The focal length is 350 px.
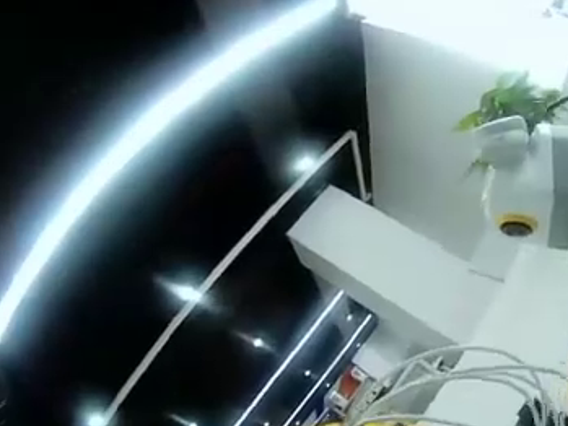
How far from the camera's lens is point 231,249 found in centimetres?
305.7

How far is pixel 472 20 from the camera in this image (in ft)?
5.703

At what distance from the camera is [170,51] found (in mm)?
1858

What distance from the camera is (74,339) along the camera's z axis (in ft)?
7.286

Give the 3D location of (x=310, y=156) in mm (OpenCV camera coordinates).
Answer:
(237, -536, 3259)

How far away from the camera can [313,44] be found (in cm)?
260.9

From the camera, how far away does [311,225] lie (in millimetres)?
3316

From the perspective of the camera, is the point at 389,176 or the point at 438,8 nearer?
the point at 438,8

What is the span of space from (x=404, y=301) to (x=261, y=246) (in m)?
1.517

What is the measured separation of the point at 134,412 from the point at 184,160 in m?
2.662

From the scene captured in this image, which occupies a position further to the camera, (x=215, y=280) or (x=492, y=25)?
(x=215, y=280)

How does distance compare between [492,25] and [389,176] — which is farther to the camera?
[389,176]

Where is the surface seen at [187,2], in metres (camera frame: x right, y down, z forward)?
(-0.626, -1.283, 1.749)

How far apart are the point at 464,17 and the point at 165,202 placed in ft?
7.929

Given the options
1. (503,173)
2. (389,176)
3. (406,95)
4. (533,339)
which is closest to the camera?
(503,173)

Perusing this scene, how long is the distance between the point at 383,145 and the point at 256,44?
6.526ft

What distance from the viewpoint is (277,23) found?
195.9cm

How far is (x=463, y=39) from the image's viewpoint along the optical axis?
190.7 cm

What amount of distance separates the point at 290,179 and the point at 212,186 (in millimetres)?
837

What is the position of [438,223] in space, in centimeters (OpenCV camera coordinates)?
(176.6, 8.9, 368.6)

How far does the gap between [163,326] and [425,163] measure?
2905 millimetres

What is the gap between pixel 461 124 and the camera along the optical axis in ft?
2.878

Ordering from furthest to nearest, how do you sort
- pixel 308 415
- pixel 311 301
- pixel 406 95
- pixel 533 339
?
pixel 308 415 > pixel 311 301 > pixel 406 95 > pixel 533 339
